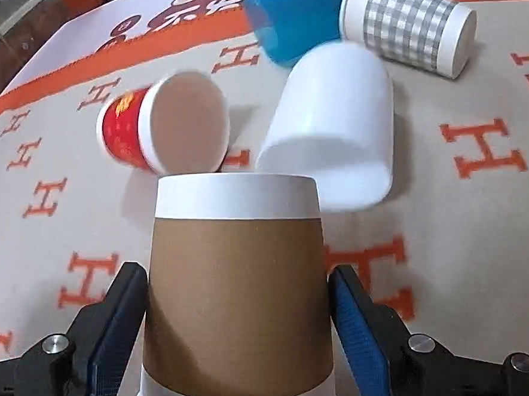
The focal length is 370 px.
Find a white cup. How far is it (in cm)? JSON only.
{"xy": [332, 124], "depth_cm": 16.1}
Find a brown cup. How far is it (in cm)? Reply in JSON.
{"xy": [238, 316], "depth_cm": 8.9}
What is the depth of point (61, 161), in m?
0.34
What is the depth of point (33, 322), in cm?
22.3
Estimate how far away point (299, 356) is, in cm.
9.2
